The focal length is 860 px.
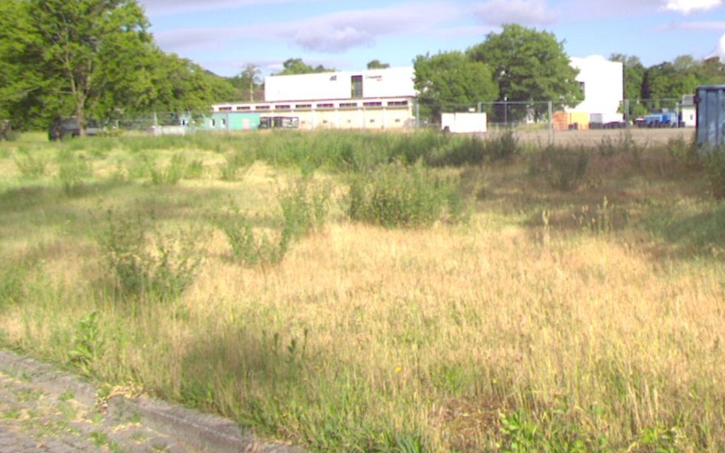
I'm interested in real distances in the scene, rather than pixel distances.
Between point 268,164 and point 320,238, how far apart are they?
48.7ft

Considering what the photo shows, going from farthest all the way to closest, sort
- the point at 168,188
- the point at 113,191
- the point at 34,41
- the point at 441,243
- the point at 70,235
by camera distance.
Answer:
the point at 34,41 > the point at 168,188 > the point at 113,191 > the point at 70,235 > the point at 441,243

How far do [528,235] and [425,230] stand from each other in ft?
5.02

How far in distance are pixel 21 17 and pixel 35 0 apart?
127 cm

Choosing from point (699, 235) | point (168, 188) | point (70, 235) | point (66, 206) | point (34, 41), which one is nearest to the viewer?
point (699, 235)

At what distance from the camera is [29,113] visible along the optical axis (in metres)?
57.8

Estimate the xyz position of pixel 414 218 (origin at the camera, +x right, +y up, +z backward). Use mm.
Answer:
(665, 103, -10706)

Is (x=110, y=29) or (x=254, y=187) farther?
(x=110, y=29)

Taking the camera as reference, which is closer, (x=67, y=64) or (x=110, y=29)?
(x=110, y=29)

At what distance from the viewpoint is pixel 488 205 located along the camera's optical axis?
14.0 m

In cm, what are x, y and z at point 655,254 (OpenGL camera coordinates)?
(281, -27, -803)

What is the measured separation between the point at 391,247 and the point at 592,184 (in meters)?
6.30

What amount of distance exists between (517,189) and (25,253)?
8.58 m

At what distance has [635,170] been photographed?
16071mm

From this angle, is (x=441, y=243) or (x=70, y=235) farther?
(x=70, y=235)

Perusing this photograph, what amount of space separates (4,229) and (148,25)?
43.4m

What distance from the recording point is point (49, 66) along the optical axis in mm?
54454

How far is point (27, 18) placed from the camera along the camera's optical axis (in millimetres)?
50587

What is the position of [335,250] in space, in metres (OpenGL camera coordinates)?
(-0.26, -0.24, -9.64)

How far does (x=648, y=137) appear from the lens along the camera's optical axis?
55.8 ft

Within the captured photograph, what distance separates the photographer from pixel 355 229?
10996mm

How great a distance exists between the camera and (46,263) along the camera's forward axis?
9.85 metres

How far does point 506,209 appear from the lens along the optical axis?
13.1 m
